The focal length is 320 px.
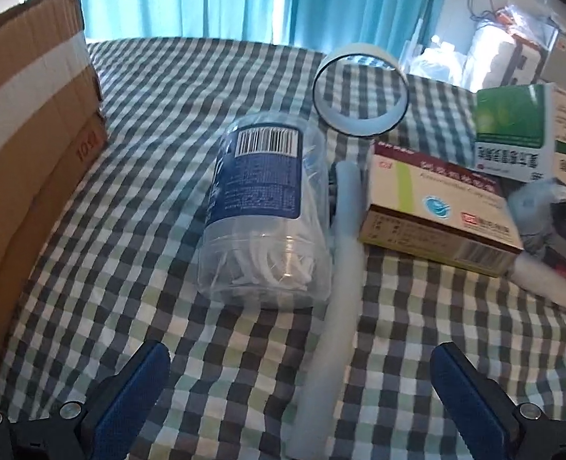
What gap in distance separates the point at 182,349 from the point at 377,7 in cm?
198.2

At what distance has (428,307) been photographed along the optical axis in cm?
16.3

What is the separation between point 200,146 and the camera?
23.7 cm

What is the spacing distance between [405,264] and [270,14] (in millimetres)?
1886

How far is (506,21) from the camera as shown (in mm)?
996

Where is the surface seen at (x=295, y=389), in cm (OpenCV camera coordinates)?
(0.5, 7.4, 13.5)

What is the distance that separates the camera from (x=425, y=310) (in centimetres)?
16.2

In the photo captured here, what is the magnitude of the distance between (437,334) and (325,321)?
0.066m

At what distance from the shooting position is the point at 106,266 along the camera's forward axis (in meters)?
0.169

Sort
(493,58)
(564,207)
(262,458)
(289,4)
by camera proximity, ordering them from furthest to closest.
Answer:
(289,4) > (493,58) > (564,207) > (262,458)

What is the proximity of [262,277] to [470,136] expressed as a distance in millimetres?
262

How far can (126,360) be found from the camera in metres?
0.136

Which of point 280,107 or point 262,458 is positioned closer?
point 262,458

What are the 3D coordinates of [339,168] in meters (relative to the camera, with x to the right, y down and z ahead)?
(0.040, -0.044, 0.218)

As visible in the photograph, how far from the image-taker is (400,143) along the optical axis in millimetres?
259

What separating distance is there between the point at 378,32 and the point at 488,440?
2.028 metres

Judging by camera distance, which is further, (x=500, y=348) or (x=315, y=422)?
(x=500, y=348)

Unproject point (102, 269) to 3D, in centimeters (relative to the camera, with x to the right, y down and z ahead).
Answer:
(-10.9, 2.2, 16.8)

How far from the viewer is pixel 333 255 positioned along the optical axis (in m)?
0.176

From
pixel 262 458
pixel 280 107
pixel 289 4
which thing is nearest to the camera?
pixel 262 458

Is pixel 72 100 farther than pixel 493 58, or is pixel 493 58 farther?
pixel 493 58

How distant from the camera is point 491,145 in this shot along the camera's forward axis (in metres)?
0.209
